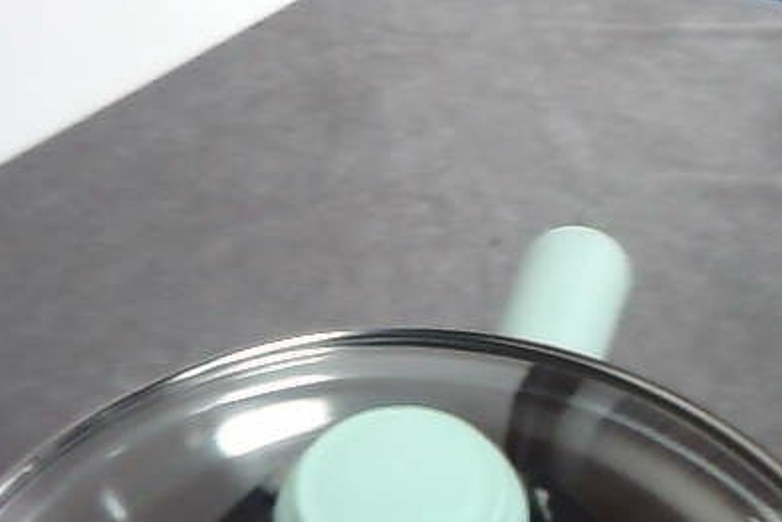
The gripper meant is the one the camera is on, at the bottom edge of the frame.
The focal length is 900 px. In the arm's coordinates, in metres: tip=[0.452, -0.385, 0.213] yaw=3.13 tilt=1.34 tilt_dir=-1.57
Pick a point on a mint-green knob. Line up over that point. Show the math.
Mint-green knob: at (403, 515)
Spot straight below the gripper: (412, 501)
Error right in the image: about 0.000 m
Error up in the image: about -0.013 m
Image right, in the arm's axes = (cos(yaw), sin(yaw)) = (cos(3.13), sin(3.13)) = (-1.000, 0.012)
Image up, in the arm's axes = (-sin(yaw), cos(yaw)) = (-0.012, -1.000)
Move = error right * image right + error up * image up = 0.000 * (-1.000, 0.012) + (-0.013) * (-0.012, -1.000) = (0.000, 0.013) m
Goal = tip + move = (0.452, -0.385) + (0.000, 0.013) = (0.452, -0.372) m
Distance to move = sqrt(0.000^2 + 0.013^2) = 0.013 m
Lined up to begin with (within 0.02 m)? 0.013 < 0.02, so yes
